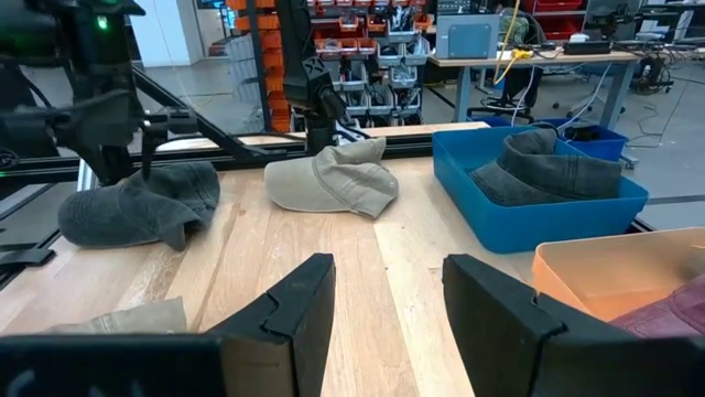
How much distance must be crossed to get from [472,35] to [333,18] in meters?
0.825

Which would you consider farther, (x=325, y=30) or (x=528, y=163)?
(x=325, y=30)

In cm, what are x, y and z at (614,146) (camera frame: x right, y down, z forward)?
(180.9, -37.8, 246.7)

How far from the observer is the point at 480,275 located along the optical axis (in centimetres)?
8.5

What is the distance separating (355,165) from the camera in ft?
1.716

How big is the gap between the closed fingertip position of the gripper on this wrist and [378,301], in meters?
0.259

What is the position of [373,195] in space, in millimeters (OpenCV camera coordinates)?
(27, -6, 504)

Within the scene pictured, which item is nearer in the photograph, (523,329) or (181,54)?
(523,329)

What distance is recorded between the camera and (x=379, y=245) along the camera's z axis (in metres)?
0.435

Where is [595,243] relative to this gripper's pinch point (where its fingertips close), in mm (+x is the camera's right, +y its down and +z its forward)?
(208, 20, 213)

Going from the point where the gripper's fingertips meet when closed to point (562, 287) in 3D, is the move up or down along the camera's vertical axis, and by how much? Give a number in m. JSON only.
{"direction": "down", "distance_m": 0.050}

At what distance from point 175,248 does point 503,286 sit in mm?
436

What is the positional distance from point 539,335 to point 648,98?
4827mm

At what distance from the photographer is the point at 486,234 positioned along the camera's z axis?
41.5 centimetres

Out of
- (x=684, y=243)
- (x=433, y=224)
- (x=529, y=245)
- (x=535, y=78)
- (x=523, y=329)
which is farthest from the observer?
(x=535, y=78)

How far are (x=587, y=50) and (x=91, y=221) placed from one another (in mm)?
2818

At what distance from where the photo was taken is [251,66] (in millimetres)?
2618

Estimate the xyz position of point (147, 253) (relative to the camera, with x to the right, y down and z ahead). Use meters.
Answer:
(-0.254, 0.064, 0.433)

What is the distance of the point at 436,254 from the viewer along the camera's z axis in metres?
0.417

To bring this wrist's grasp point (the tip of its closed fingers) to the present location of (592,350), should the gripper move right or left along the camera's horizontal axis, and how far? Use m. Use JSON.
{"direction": "right", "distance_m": 0.022}

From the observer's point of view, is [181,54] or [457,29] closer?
[457,29]

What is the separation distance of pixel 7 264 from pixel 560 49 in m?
2.921

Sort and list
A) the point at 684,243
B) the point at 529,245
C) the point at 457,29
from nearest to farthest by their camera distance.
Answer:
the point at 684,243 < the point at 529,245 < the point at 457,29

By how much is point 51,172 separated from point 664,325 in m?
0.851

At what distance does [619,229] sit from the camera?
1.329 ft

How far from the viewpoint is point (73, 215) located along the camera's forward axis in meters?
0.448

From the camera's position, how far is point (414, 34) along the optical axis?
207.5 cm
